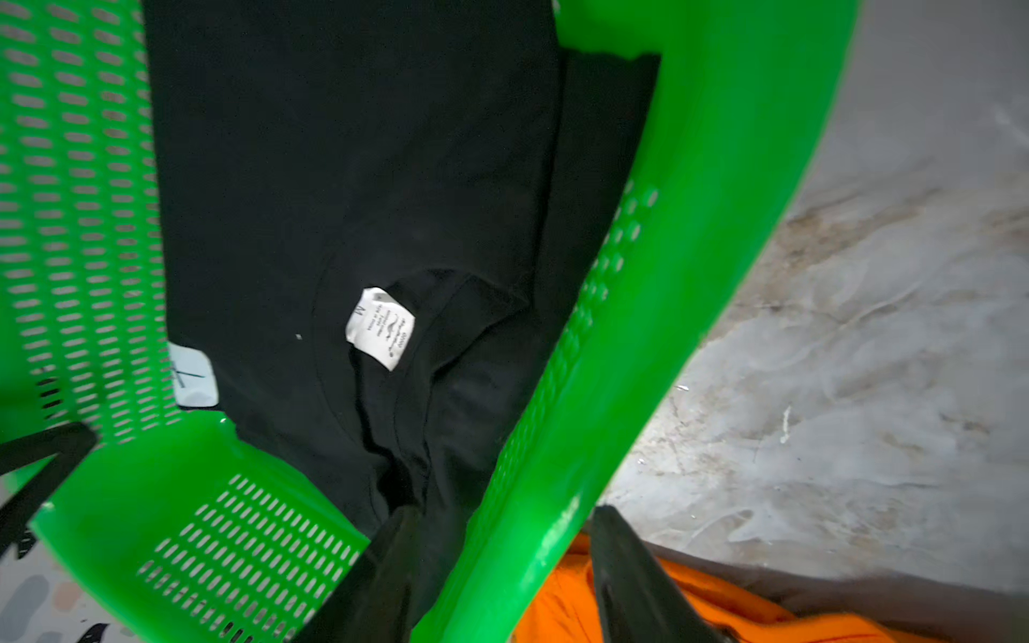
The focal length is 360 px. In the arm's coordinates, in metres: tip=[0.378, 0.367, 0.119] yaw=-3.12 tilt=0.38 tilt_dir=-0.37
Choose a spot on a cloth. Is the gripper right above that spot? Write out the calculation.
Cloth: pixel (563, 617)
Where the gripper would land: (560, 405)
Gap right in the picture ~ 0.004 m
Gap up in the picture ~ -0.144 m
Picture right, in the arm's axes = (cos(yaw), sin(yaw)) = (cos(-3.12), sin(-3.12)) = (-1.000, -0.022)
Picture up, in the arm's axes = (-sin(yaw), cos(yaw)) = (0.022, -1.000)
Move = gap right * picture right + gap up * picture up = 0.004 * (-1.000, -0.022) + (-0.144) * (0.022, -1.000) = (-0.007, 0.144) m
Goal = tip + move = (0.378, 0.367) + (-0.007, 0.144) = (0.371, 0.511) m
Length of the move = sqrt((-0.007)**2 + 0.144**2) = 0.144 m
Lined up (within 0.02 m)? 0.144 >= 0.02, so no
